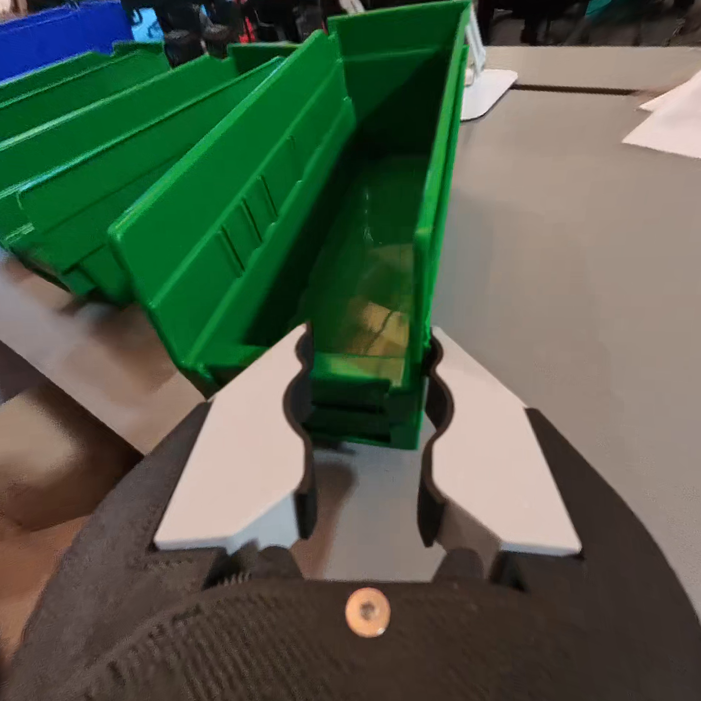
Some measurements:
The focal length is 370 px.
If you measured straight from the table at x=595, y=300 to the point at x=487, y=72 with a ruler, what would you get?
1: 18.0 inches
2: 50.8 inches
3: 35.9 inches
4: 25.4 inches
1
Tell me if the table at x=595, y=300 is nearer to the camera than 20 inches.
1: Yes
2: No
1
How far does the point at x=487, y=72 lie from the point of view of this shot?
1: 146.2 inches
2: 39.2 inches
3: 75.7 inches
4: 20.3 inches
4
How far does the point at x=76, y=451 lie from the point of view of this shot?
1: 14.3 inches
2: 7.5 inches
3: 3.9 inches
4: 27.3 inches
1
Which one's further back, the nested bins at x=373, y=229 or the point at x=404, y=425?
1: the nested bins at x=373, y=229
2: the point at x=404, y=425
1
